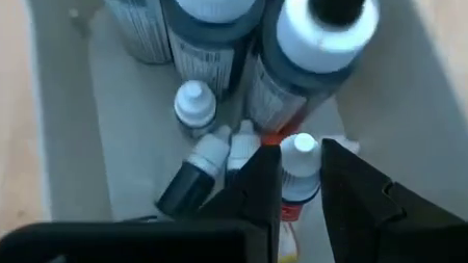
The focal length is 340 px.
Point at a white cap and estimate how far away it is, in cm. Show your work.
Position in the image: (321, 47)
Endpoints: (284, 1), (364, 45)
Span in the image = √((364 - 284)² + (45 - 1)²) = 91 px
Physical span ≈ 2.5 cm
Distance from the camera = focal length · physical span / span in the image = 340 · 2.5 / 91 = 9.3 cm
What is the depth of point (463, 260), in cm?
3.9
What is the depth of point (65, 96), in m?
0.137
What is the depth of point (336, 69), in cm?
10.3
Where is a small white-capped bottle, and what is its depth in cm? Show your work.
Position in the image: (195, 105)
Endpoints: (174, 109), (215, 109)
Span in the image = 215 - 174 = 41 px
Physical span ≈ 1.7 cm
Distance from the camera = focal length · physical span / span in the image = 340 · 1.7 / 41 = 14.1 cm
